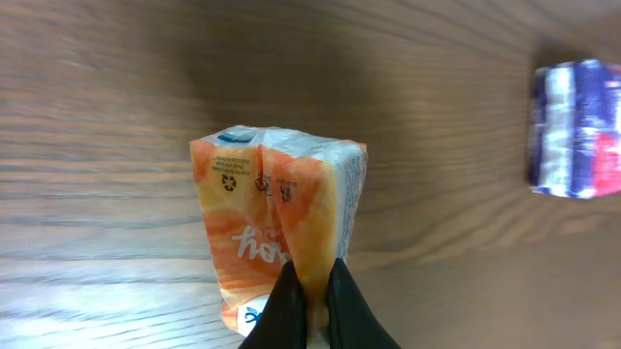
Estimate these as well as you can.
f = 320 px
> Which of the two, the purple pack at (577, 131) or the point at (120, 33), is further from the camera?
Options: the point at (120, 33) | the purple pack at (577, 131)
the purple pack at (577, 131)
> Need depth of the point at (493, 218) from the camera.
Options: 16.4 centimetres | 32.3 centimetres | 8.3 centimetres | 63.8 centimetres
32.3 centimetres
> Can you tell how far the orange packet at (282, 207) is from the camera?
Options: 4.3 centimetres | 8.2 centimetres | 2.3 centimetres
8.2 centimetres
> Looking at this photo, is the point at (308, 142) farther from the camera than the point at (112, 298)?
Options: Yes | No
No
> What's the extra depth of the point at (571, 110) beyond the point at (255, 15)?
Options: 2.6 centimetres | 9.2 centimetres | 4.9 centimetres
9.2 centimetres
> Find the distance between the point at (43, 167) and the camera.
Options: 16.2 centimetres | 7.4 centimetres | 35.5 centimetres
16.2 centimetres
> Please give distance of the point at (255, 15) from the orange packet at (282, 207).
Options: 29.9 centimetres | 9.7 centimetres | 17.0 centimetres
17.0 centimetres
